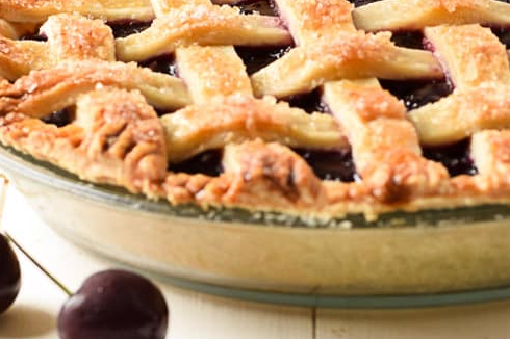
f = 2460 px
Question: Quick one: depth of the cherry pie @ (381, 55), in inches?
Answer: Its depth is about 25.0 in.

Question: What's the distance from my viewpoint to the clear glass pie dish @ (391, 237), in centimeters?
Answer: About 57.6 cm from the camera.

